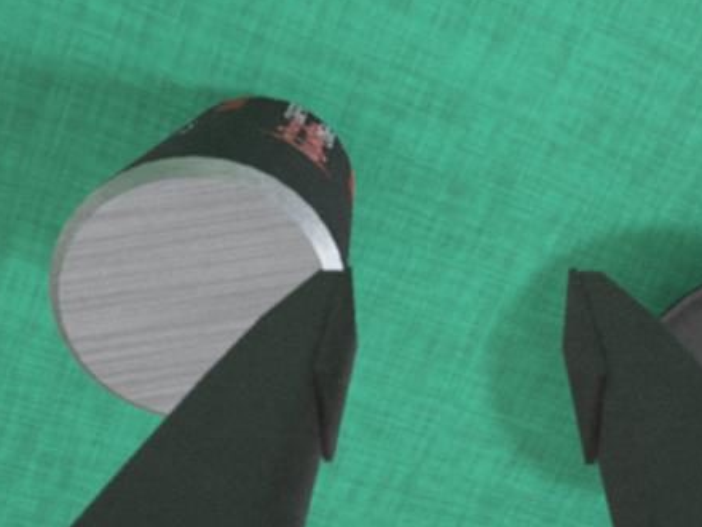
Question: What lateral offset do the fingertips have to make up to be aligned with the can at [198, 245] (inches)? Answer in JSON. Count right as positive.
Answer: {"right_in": -2.6}

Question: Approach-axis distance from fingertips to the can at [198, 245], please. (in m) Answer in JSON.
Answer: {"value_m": 0.052}

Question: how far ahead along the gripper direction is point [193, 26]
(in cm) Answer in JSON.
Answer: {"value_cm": 16.5}

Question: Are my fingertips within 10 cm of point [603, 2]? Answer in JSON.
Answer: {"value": false}

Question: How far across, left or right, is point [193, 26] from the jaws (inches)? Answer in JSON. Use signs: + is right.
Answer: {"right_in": -4.0}

